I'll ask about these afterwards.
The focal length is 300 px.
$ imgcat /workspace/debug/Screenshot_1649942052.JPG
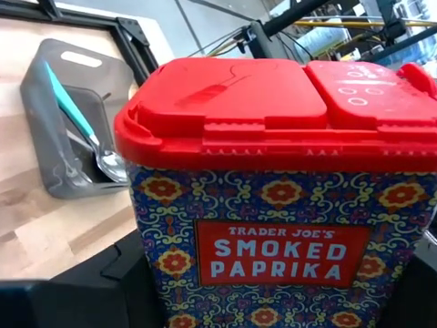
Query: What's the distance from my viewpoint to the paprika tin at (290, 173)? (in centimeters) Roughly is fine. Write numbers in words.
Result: five centimetres
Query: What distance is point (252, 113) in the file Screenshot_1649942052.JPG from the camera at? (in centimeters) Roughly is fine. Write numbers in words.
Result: five centimetres
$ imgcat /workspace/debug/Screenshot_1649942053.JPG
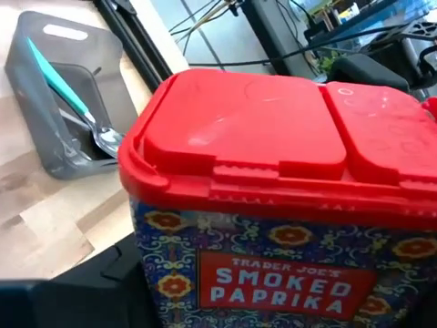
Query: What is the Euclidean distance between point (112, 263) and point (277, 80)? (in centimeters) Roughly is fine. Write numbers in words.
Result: six centimetres
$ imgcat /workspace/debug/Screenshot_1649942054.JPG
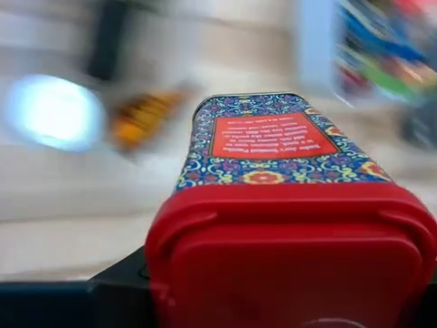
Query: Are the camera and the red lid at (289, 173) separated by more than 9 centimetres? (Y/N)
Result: N
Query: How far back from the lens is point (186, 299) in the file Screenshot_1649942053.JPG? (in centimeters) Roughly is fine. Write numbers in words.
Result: seven centimetres
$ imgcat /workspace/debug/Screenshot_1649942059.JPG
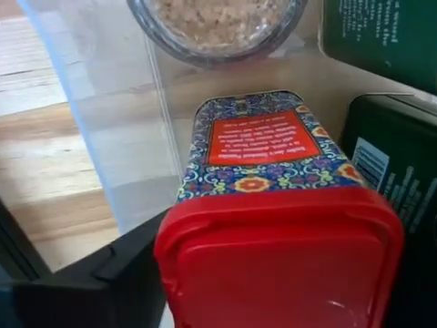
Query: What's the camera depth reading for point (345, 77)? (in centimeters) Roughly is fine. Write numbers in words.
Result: twelve centimetres
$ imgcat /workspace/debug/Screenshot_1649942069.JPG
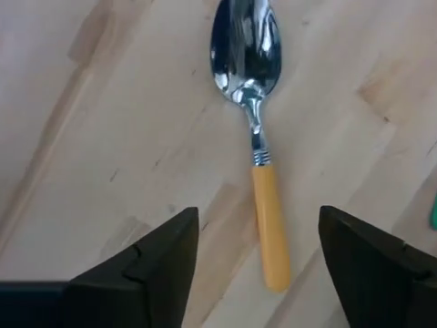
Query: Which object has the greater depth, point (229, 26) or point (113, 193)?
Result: point (113, 193)
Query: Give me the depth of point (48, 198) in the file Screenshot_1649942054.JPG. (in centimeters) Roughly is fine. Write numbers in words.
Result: thirty-one centimetres
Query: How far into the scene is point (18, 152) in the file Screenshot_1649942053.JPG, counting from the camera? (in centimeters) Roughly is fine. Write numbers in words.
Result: thirty-six centimetres
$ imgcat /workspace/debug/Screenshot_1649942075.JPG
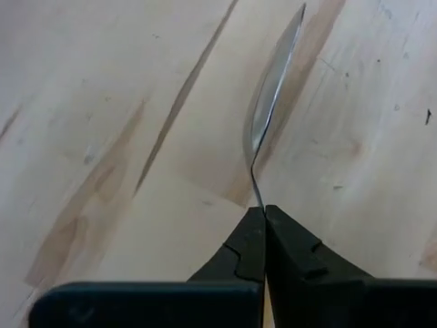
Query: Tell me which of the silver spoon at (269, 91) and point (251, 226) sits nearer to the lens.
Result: point (251, 226)
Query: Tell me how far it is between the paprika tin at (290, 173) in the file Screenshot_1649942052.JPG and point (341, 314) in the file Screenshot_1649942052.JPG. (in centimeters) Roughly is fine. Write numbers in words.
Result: five centimetres
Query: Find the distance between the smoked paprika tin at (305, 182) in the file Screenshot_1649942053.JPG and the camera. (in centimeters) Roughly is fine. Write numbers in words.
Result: five centimetres
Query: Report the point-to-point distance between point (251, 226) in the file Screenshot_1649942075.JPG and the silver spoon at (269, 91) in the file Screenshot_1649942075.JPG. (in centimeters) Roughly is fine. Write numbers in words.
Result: seven centimetres
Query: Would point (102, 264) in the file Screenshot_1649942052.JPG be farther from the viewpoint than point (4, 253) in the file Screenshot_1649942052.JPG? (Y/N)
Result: N
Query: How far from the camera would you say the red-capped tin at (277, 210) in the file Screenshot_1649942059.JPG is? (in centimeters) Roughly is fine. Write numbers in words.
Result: six centimetres
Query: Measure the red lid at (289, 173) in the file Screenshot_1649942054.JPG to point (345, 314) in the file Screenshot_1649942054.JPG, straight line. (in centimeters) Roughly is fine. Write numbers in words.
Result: three centimetres
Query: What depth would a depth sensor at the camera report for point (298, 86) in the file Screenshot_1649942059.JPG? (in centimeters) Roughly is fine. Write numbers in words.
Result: twelve centimetres
